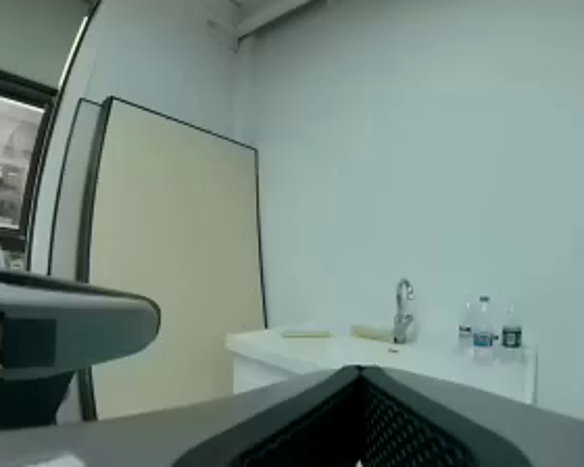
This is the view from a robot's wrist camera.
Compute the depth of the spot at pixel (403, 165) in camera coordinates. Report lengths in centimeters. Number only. 128.4
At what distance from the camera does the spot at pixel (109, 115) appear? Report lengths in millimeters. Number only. 1390
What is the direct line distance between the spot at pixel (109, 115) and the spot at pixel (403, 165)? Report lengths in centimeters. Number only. 137.0
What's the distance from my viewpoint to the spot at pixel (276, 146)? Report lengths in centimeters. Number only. 188.3
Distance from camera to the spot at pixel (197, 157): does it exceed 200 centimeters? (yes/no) no
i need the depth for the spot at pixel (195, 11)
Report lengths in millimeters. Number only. 1966
